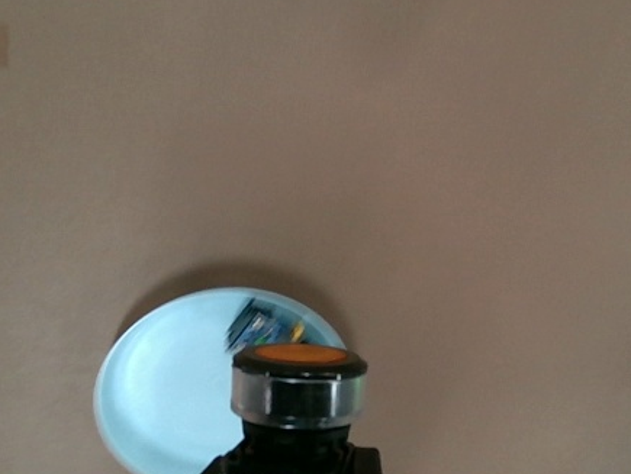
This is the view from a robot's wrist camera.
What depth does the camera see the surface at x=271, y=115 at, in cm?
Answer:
~35.9 centimeters
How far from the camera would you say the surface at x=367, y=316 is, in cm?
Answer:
~42.5 centimeters
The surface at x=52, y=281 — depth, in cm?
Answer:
~37.6 centimeters
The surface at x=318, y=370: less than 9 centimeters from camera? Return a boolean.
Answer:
false
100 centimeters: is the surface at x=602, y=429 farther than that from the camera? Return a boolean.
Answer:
false
